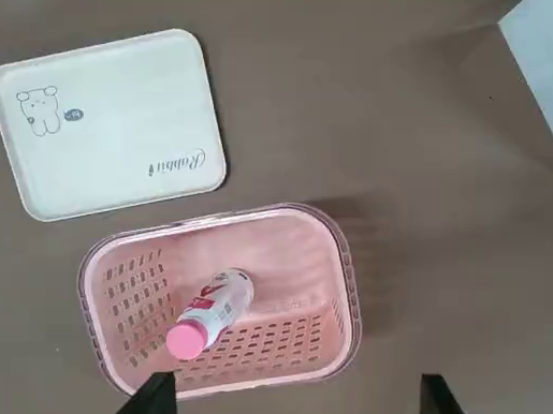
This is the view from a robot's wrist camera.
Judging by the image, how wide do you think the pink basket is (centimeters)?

19.8cm

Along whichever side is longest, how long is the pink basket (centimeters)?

29.7cm

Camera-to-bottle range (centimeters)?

49.9cm

